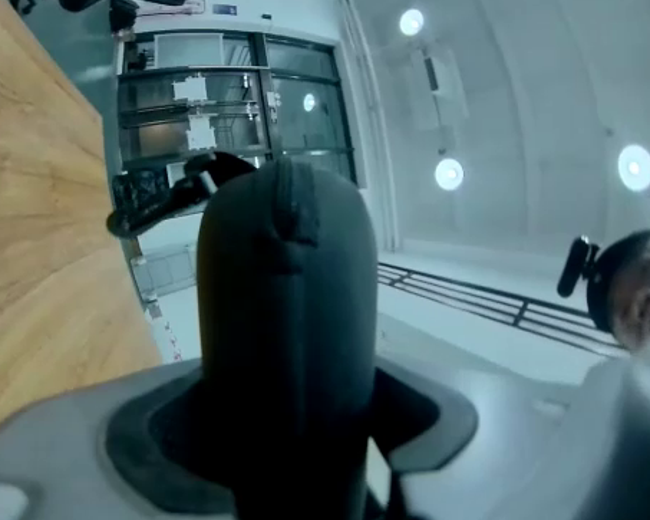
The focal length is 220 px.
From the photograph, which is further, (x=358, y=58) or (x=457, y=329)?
(x=358, y=58)

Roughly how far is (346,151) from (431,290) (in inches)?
121.18

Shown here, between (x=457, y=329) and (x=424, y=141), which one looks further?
(x=424, y=141)

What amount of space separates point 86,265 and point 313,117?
4212mm

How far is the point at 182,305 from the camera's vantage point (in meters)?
2.58

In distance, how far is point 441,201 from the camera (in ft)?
11.46

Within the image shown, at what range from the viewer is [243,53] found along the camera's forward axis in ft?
8.52

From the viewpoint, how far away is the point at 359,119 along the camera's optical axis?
3629mm

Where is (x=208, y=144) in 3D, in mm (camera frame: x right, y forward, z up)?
(-1719, 2711, 1769)

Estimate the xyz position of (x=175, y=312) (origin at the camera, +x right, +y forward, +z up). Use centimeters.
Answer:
(-204.7, 253.7, -76.7)

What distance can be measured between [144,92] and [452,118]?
15.814 ft

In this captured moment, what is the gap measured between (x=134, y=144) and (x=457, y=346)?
4.27 meters

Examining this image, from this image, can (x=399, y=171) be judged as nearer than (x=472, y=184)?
No

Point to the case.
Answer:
(286, 315)

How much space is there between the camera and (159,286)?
235.3 cm

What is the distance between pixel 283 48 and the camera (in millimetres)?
2906

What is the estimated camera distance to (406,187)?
3.90 meters

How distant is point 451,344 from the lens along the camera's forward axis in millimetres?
1363
